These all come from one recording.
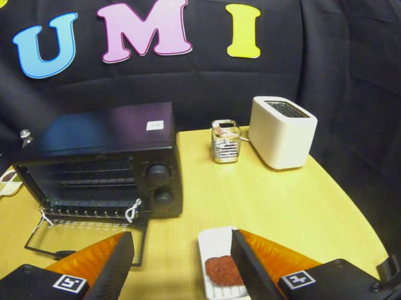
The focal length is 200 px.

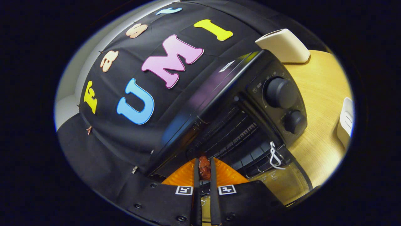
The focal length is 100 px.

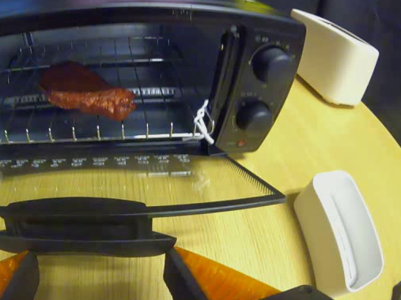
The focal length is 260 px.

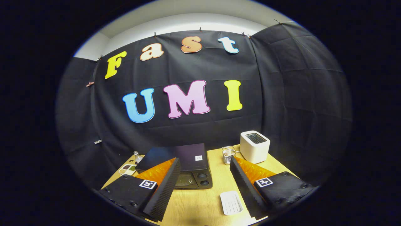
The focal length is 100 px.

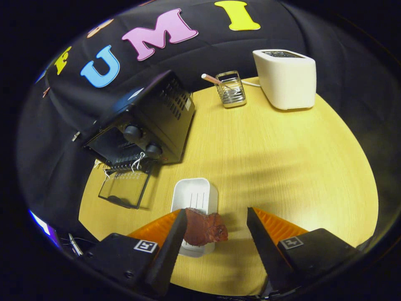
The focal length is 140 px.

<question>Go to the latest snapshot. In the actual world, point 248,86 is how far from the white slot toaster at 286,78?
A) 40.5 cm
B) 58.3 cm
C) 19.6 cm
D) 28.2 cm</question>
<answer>D</answer>
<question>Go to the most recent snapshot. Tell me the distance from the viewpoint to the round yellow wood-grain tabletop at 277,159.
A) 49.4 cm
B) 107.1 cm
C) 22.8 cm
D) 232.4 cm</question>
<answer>C</answer>
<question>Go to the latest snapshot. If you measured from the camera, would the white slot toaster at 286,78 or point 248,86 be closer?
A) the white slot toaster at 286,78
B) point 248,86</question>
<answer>A</answer>
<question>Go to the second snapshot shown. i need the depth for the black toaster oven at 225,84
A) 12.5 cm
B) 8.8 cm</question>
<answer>B</answer>
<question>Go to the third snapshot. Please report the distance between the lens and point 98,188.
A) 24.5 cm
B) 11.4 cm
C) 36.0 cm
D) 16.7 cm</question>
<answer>A</answer>
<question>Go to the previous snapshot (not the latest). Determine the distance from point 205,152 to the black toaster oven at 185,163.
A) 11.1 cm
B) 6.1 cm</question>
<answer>A</answer>
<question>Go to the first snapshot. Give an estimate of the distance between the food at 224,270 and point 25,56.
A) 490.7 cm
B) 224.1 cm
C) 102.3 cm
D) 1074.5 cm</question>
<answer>C</answer>
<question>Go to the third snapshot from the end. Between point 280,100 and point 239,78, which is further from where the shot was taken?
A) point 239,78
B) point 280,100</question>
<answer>B</answer>
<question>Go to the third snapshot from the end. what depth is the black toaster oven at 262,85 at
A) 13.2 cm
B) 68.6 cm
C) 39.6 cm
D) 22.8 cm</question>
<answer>D</answer>
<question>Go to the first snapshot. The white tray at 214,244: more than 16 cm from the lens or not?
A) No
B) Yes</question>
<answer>B</answer>
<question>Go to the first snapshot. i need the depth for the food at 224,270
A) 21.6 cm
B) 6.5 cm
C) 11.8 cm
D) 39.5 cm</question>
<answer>A</answer>
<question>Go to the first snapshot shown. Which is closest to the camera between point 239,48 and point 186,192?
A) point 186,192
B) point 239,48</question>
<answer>A</answer>
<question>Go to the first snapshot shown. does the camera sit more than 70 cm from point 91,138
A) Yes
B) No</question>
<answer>B</answer>
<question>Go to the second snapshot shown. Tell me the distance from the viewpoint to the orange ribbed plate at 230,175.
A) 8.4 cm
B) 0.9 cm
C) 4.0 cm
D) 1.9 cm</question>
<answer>A</answer>
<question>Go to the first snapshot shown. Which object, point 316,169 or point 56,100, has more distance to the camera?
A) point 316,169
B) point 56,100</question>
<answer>B</answer>
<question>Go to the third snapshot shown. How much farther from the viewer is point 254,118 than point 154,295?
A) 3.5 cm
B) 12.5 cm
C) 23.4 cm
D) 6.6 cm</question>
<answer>D</answer>
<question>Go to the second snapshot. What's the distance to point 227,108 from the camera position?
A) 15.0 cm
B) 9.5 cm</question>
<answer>B</answer>
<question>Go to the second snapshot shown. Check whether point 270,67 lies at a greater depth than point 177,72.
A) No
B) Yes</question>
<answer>A</answer>
